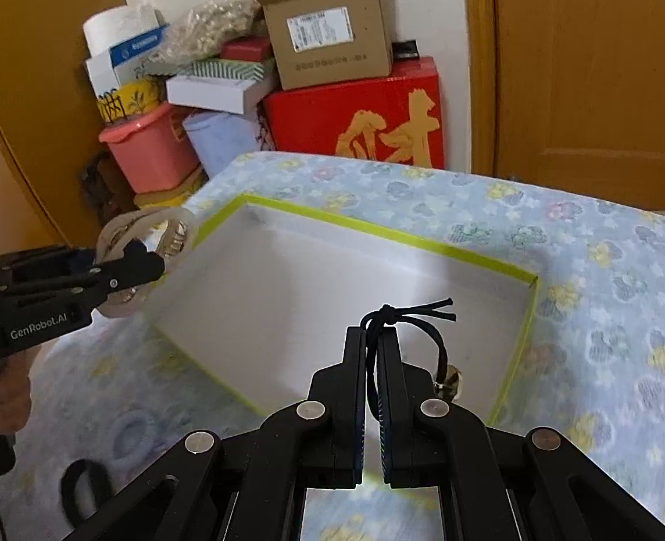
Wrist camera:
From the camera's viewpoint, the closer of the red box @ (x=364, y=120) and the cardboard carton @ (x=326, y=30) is the cardboard carton.
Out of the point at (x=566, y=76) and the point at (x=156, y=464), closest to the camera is the point at (x=156, y=464).
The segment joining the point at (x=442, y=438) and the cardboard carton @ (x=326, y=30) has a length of 0.75 meters.
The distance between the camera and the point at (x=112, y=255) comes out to 0.20 meters.
